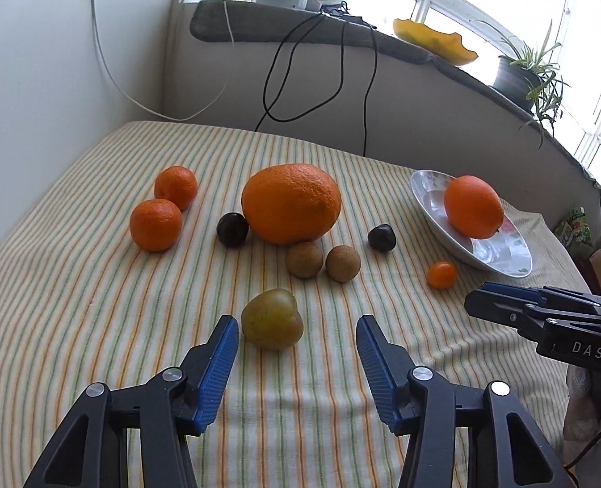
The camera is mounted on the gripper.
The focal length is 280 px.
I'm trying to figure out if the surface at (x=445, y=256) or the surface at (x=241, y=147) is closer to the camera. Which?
surface at (x=445, y=256)

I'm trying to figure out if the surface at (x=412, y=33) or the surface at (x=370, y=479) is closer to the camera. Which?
surface at (x=370, y=479)

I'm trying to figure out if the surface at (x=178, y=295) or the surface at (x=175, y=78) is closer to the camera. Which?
surface at (x=178, y=295)

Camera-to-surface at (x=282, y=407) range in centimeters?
12.1

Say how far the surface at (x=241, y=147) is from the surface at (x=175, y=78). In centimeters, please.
26.8

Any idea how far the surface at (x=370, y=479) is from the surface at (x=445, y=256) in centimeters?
21.7

